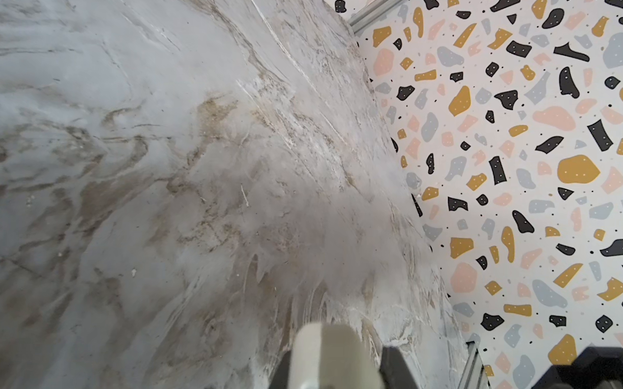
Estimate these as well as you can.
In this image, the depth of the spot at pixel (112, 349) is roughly 7.3 in.
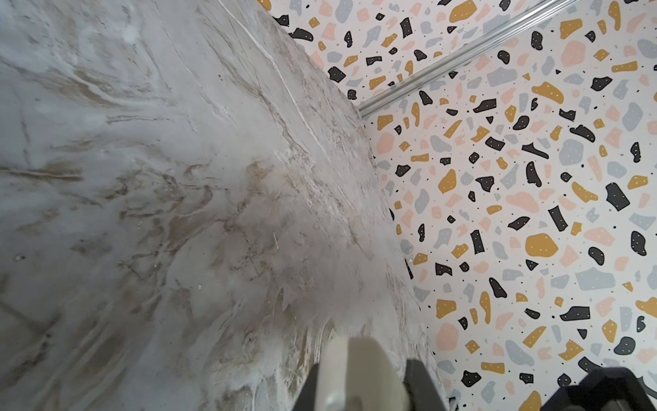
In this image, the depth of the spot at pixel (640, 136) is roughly 25.4 in.
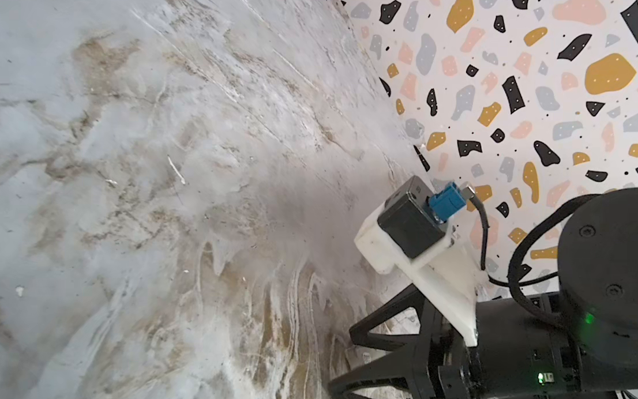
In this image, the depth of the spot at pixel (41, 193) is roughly 7.8 in.
